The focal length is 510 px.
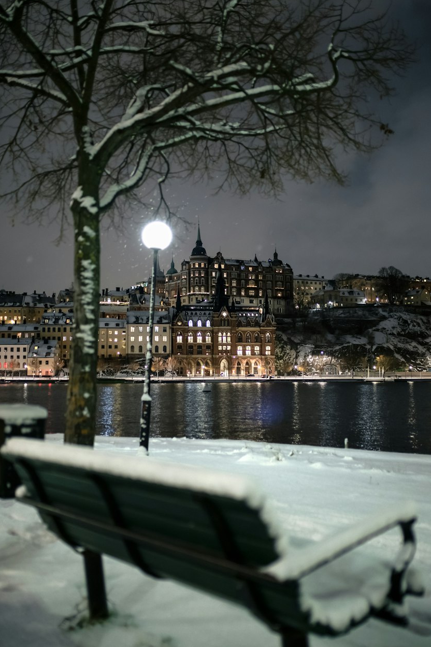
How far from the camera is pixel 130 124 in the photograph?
6059mm

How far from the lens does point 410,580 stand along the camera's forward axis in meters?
2.46

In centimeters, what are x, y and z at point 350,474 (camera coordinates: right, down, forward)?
(215, 239, 801)

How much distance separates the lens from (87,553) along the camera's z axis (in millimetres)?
3102

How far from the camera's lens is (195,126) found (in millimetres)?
7205

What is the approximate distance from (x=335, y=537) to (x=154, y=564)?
35.5 inches

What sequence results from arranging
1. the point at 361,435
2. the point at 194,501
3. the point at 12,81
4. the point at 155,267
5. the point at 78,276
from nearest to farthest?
the point at 194,501 → the point at 78,276 → the point at 12,81 → the point at 155,267 → the point at 361,435

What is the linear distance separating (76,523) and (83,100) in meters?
5.33

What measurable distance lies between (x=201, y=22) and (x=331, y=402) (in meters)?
57.4

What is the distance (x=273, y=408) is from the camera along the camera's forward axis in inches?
2117

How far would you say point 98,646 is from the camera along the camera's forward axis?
284 cm

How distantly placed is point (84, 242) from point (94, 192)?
0.64 metres

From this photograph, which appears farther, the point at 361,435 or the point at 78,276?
the point at 361,435

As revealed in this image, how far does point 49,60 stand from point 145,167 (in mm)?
1758

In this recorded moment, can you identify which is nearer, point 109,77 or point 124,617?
point 124,617

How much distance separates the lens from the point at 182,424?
131ft

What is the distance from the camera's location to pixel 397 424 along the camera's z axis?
134 ft

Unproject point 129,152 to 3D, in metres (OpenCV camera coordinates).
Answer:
(-1.47, -2.92, 8.64)

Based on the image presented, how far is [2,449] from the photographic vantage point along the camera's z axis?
111 inches

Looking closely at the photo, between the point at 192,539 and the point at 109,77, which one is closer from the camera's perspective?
the point at 192,539

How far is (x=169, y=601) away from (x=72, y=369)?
122 inches

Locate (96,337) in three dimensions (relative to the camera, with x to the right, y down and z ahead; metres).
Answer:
(-1.37, 0.16, 5.81)

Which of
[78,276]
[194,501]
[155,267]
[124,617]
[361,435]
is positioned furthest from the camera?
[361,435]
